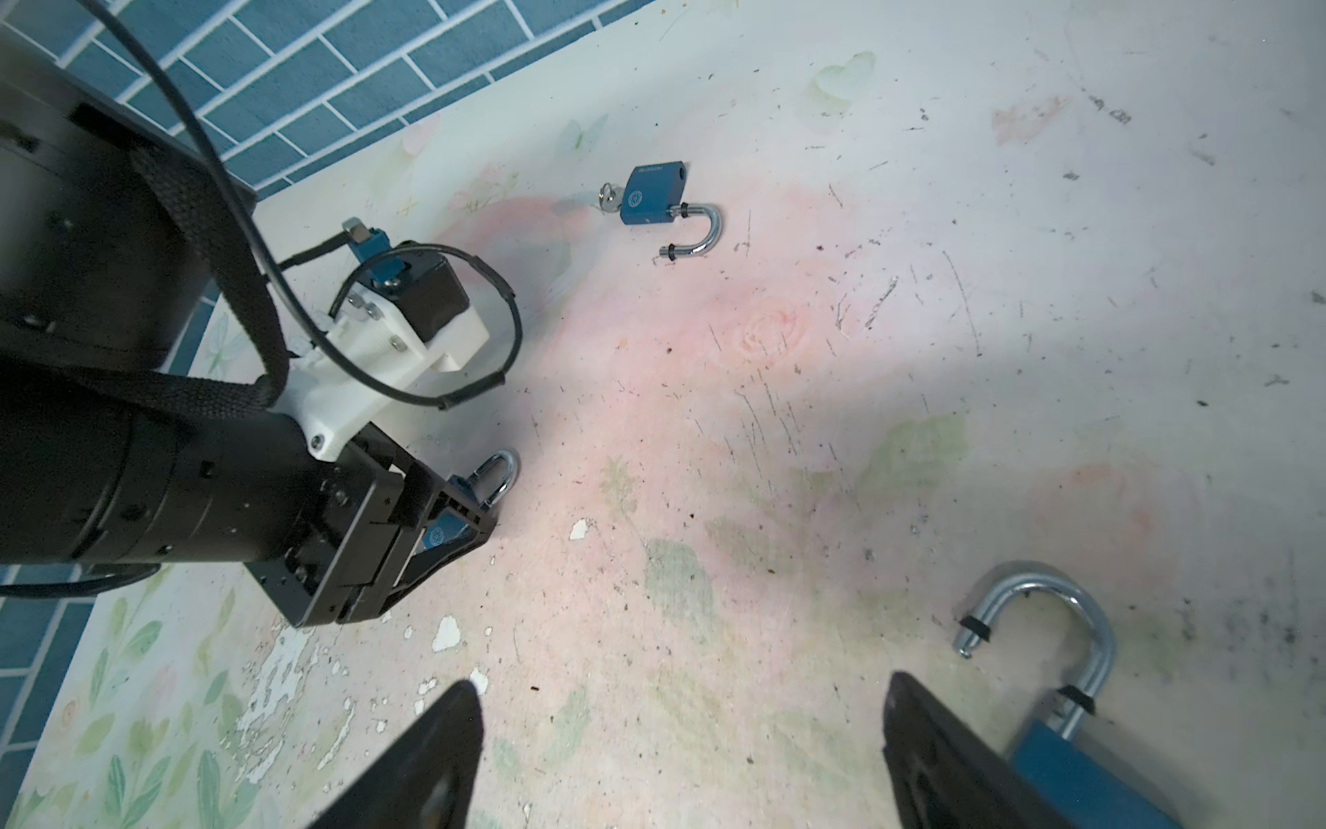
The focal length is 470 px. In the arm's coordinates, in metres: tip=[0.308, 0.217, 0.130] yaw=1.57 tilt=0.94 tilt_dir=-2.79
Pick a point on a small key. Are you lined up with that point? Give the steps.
Small key: pixel (608, 197)
Going straight down, the gripper lands at: (795, 669)
Gap right in the image: about -0.094 m
Gap up in the image: about 0.274 m
Image right, in the arm's axes = (cos(yaw), sin(yaw)) = (cos(1.57), sin(1.57)) = (0.001, 1.000)
Image up, in the arm's axes = (-sin(yaw), cos(yaw)) = (-1.000, 0.001)
Move = gap right * image right + gap up * image up = -0.094 * (0.001, 1.000) + 0.274 * (-1.000, 0.001) = (-0.274, -0.094) m
New position = tip + move = (0.308, 0.217) + (-0.274, -0.094) = (0.034, 0.123) m
Length of the move = sqrt((-0.274)^2 + (-0.094)^2) = 0.290 m
Lined up (within 0.02 m)? 0.290 >= 0.02, so no
